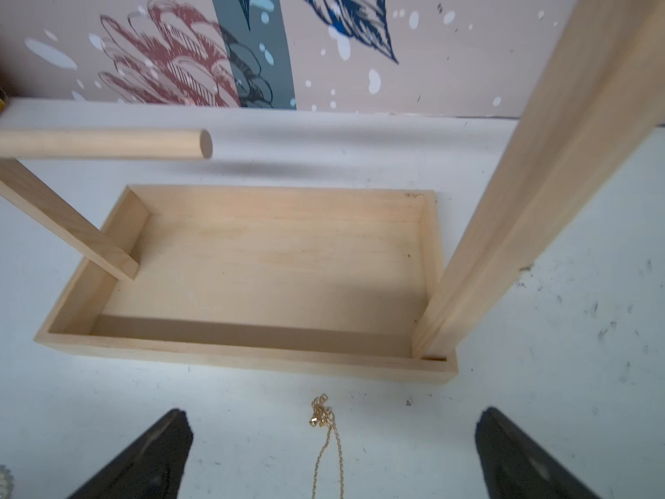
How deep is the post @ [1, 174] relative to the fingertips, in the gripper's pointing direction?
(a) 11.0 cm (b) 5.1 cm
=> a
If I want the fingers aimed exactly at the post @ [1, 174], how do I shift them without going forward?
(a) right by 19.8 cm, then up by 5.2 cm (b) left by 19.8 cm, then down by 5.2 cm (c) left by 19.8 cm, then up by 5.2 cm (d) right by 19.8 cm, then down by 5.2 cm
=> c
